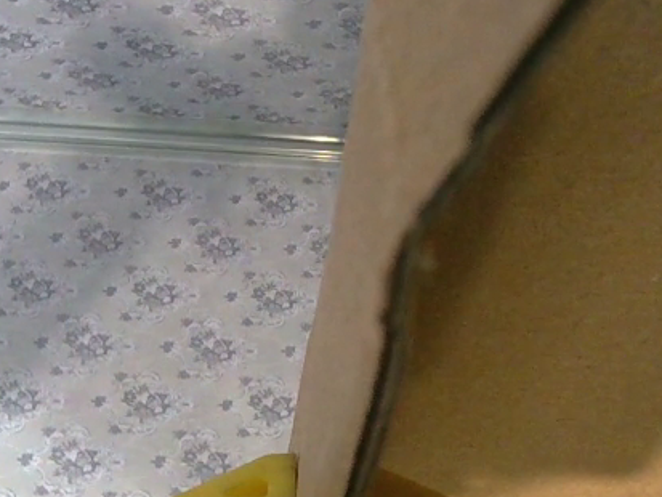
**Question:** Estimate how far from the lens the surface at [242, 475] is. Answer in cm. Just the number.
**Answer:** 8.3

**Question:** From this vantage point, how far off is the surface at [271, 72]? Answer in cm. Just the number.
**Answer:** 62.8

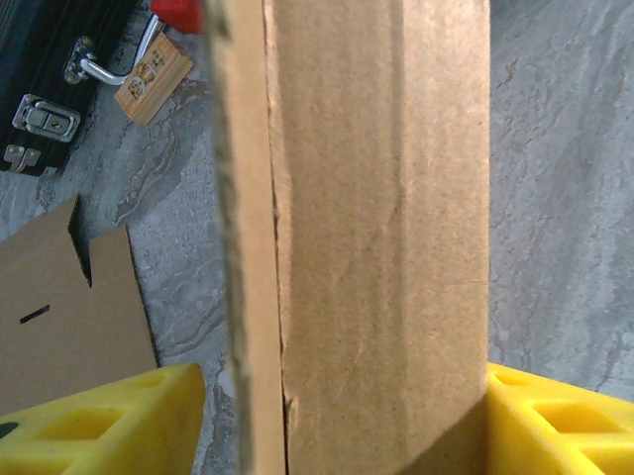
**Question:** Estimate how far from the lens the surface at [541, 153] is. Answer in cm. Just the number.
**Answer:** 18.6

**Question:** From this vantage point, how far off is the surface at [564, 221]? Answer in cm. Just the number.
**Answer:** 18.1

